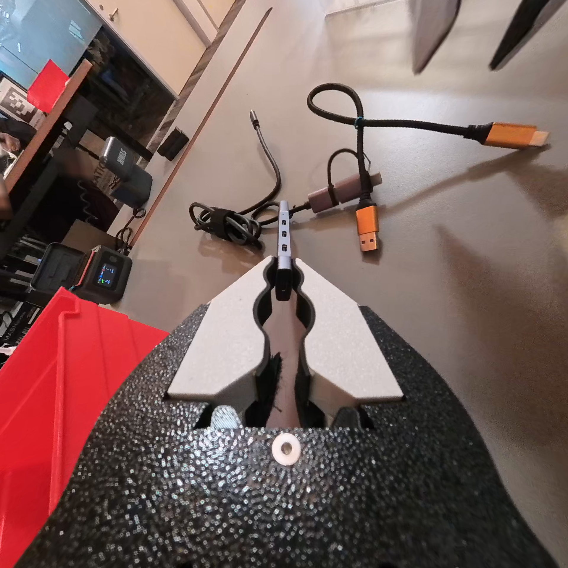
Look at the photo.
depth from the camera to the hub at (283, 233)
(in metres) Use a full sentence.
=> Measured from the camera, the hub at (283, 233) is 0.155 m away.
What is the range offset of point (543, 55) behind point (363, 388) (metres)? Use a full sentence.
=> The depth gap between point (363, 388) and the farther point (543, 55) is 0.087 m.
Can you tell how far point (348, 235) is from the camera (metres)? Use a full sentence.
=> The z-distance from the camera to point (348, 235) is 0.183 m.
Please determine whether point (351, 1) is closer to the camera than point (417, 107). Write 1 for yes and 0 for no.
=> 0
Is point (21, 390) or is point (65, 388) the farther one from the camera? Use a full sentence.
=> Between point (21, 390) and point (65, 388), the one lying at greater depth is point (21, 390).
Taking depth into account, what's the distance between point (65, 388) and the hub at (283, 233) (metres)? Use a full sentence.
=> The actual distance between point (65, 388) and the hub at (283, 233) is close to 0.146 m.
